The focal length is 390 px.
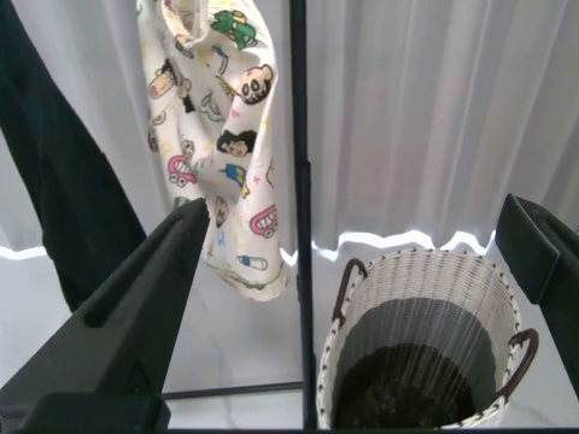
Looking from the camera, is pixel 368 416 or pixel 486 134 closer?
pixel 368 416

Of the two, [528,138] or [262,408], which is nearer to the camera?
[262,408]

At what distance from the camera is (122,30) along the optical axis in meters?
1.145

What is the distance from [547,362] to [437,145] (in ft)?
2.554

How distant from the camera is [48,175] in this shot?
61.8cm

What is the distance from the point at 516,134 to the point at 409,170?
0.389 metres

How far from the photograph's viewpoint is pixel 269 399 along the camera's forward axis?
105.2 centimetres

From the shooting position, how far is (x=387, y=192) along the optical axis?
4.896ft

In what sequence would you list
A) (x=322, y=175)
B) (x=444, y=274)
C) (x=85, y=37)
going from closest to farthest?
(x=444, y=274) → (x=85, y=37) → (x=322, y=175)

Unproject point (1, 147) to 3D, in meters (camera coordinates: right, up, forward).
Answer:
(-0.947, 0.230, 1.363)

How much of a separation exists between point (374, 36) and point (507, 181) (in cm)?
75.2

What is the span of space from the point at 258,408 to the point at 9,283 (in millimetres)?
1008

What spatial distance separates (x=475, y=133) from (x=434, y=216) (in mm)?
372

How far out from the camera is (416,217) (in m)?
1.587

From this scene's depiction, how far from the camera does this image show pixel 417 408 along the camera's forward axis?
98.6 cm

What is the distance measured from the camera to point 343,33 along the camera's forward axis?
1120 millimetres

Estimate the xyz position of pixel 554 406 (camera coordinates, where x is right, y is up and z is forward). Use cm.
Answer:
(71.3, -51.3, 98.4)

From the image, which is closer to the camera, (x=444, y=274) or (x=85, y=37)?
(x=444, y=274)

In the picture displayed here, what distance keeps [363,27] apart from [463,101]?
41.5 centimetres

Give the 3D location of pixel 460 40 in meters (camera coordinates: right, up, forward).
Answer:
(0.515, 0.536, 1.134)

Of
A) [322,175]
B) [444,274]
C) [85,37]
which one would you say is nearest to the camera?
[444,274]

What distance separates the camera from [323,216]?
1493 millimetres

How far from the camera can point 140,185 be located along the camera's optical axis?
4.780ft
